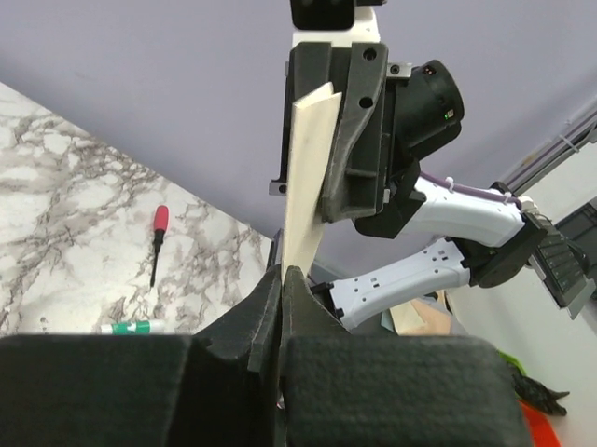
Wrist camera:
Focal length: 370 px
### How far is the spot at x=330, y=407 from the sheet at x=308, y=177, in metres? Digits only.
0.116

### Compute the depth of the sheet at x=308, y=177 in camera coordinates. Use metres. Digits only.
0.141

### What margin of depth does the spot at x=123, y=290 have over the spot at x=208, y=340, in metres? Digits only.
0.445

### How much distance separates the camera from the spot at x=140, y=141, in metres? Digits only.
0.726

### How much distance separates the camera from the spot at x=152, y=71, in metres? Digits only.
0.648

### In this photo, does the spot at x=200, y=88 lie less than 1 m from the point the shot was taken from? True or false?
true

